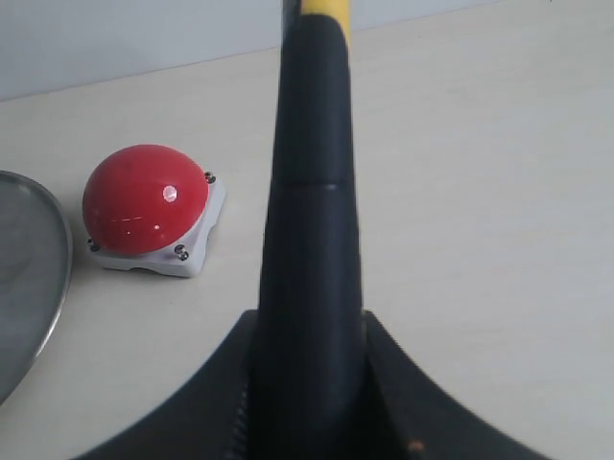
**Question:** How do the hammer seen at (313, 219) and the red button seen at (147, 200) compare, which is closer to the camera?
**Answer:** the hammer

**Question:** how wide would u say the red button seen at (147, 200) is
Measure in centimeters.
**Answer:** 9.7 centimeters

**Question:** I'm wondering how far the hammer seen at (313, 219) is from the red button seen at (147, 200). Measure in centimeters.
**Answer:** 25.9 centimeters

